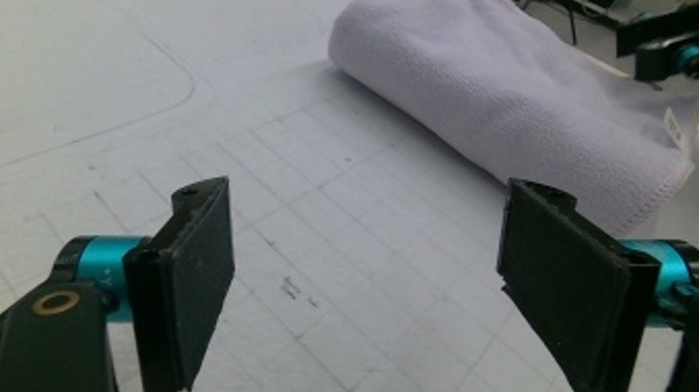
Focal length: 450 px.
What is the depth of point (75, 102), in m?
0.209
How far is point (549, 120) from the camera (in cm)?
20.7
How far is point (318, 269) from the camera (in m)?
0.173
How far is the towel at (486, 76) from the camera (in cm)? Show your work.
True span ≈ 18.0 cm
Edge pixels: (353, 2), (679, 184)
Apparent span = sqrt((679 - 353)^2 + (184 - 2)^2) = 373 px
Distance from the camera = focal length * true span / apparent span = 450 * 18.0 / 373 = 21.7 cm
